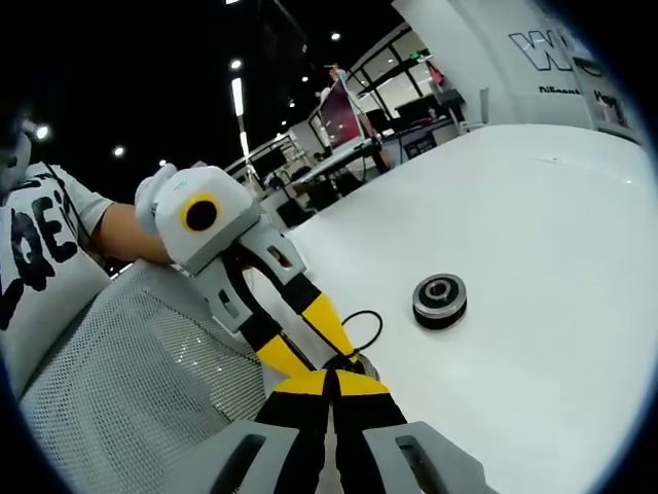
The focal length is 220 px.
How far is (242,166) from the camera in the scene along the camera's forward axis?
4225 millimetres

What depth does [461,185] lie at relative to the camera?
30.8cm

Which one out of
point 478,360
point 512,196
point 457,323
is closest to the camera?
point 478,360

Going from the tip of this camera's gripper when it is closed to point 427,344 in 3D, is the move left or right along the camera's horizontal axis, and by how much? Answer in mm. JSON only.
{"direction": "right", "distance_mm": 64}

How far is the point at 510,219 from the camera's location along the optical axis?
0.181 m

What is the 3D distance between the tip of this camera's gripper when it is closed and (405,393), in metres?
0.050

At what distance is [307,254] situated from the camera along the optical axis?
0.387 m

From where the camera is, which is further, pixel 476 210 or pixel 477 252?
pixel 476 210

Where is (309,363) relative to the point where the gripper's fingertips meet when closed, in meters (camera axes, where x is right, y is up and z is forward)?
(-0.018, -0.003, 0.002)

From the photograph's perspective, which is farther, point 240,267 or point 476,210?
point 476,210

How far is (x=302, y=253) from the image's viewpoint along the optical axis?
15.83 inches

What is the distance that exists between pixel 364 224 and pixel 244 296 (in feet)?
0.876

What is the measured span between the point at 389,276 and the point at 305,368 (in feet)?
0.444

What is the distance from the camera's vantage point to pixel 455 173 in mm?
363

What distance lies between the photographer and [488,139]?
18.92 inches

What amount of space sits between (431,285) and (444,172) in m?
0.370

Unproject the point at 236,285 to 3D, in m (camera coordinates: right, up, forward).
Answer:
(-0.072, -0.018, 0.154)

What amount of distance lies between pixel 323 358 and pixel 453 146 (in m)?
0.747

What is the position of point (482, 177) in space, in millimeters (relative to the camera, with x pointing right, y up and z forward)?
(267, 148, 294)

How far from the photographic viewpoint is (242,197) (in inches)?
5.49

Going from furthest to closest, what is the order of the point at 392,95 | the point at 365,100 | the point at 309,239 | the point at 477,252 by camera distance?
the point at 365,100 → the point at 392,95 → the point at 309,239 → the point at 477,252

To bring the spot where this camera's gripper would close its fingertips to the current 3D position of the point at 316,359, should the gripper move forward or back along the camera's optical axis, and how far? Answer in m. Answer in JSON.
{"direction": "forward", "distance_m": 0.050}

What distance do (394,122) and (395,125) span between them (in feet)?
0.098

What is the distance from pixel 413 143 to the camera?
173.8cm

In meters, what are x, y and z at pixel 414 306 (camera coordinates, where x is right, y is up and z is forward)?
(0.063, -0.033, 0.152)

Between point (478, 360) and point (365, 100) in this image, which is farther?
point (365, 100)

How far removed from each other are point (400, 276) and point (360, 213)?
9.46 inches
